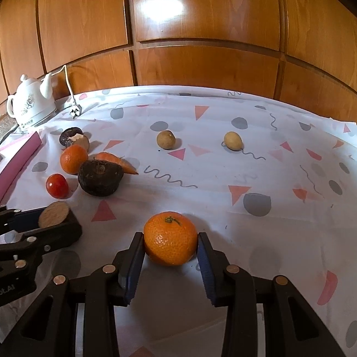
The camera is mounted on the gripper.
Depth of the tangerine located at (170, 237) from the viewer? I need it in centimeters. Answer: 10.1 centimeters
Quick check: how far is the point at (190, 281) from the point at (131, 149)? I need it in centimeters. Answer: 18.6 centimeters
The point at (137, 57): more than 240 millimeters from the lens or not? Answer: Yep
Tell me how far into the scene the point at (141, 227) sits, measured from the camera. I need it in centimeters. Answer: 13.9 centimeters
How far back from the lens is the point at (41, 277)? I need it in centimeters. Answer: 9.0 centimeters
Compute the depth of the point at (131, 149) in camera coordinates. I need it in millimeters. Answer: 230 millimeters
